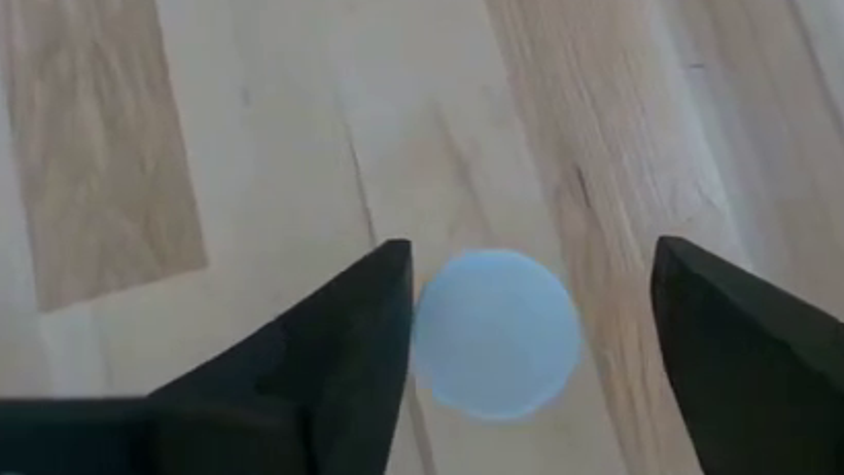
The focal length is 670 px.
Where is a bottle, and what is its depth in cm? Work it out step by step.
Position in the image: (497, 334)
Edge pixels: (498, 249), (498, 420)
Size in pixels = 420 - 249 = 171 px
Physical size: about 2.7 cm
Distance = focal length * physical size / size in pixels = 670 * 2.7 / 171 = 10.6 cm
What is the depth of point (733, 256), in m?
0.163
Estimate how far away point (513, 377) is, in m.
0.106
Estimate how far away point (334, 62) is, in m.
0.177
